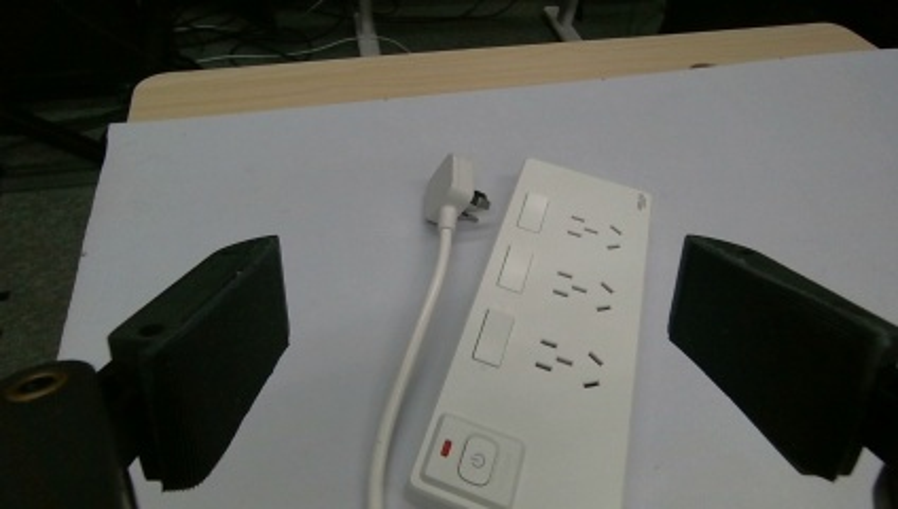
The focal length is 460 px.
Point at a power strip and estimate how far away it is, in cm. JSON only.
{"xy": [528, 429], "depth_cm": 20.1}
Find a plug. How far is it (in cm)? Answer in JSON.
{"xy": [454, 200], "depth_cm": 27.5}
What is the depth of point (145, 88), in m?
0.39
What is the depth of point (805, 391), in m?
0.07
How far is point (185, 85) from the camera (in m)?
0.40
